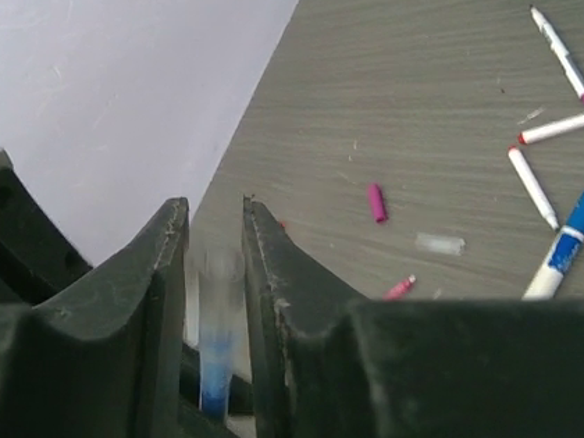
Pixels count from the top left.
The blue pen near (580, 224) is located 34 centimeters from the end effector's fingertips.
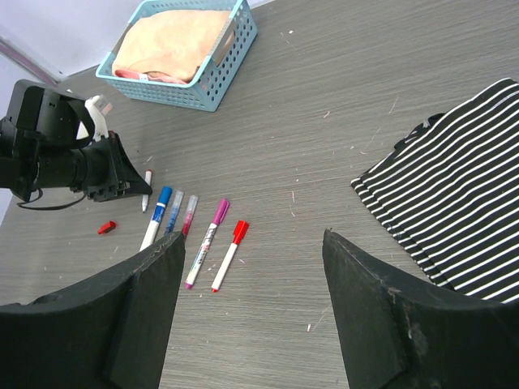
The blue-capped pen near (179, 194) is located 40 centimeters from the end effector's fingertips.
